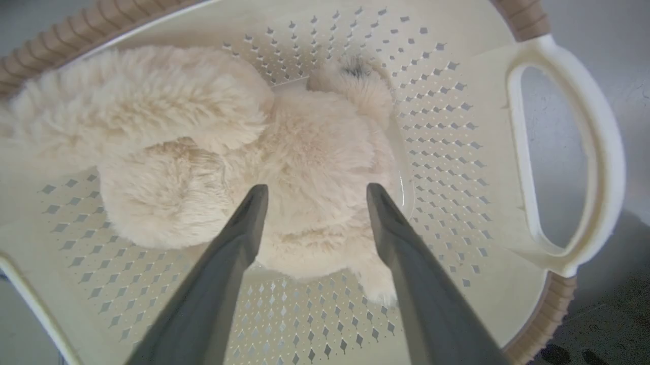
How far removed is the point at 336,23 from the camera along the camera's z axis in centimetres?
14.3

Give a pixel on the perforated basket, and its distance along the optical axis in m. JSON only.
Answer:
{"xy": [447, 127], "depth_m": 0.180}

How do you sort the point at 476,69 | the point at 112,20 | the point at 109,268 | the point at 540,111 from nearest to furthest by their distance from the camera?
the point at 112,20
the point at 476,69
the point at 109,268
the point at 540,111

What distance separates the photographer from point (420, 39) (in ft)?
0.490

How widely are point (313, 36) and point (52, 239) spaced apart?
0.208 meters

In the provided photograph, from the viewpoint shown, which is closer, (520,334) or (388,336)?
(520,334)

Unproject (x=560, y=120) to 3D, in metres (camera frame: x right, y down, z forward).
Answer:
(0.264, -0.062, 0.262)

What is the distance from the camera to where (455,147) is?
0.595 feet

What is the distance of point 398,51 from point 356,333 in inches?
8.42

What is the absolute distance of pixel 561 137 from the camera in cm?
26.6

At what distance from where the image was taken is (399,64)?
183 millimetres

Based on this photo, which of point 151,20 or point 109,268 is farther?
point 109,268

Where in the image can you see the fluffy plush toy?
[315, 142]

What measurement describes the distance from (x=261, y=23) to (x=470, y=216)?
0.190 meters

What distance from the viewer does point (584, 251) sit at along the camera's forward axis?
112mm

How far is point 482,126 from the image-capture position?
0.149 metres

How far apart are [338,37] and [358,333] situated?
21.8cm

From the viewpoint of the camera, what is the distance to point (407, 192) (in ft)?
0.871

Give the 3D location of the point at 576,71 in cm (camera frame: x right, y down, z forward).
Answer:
(10.3, -4.3, 9.4)
